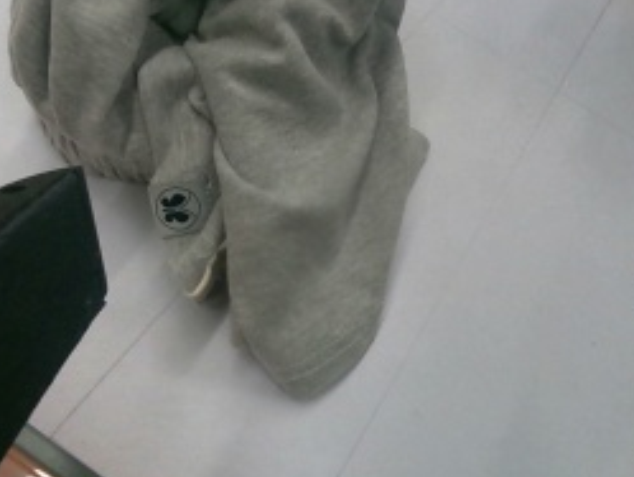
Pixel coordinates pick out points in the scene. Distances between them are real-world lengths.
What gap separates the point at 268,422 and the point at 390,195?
9.9cm

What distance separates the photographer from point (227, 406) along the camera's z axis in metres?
0.21

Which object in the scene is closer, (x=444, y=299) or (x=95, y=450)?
(x=95, y=450)

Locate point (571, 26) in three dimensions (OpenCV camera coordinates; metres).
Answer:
(0.171, -0.142, 0.364)

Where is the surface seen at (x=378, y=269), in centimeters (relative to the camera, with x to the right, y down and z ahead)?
(2.4, 1.2, 21.8)

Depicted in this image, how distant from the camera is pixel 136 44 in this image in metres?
0.19

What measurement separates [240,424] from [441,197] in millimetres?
145

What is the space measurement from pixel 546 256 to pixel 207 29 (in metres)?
0.19

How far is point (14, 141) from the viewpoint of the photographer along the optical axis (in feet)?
0.81

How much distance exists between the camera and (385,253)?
219 mm

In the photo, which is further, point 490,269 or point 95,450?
point 490,269

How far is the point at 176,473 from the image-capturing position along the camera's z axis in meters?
0.20

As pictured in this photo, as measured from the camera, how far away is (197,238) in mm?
201

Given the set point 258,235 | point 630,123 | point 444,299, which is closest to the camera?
point 258,235

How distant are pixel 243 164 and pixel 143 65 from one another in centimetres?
5.1

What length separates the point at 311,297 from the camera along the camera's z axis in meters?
0.21

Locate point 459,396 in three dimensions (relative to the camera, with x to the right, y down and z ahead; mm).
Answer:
(60, 66, 228)

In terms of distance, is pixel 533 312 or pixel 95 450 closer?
pixel 95 450

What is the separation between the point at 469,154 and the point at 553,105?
0.07 meters

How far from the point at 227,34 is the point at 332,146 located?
0.05 metres

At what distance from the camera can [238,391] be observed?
0.699 ft

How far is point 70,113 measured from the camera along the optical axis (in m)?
0.20

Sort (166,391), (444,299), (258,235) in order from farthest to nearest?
(444,299)
(166,391)
(258,235)
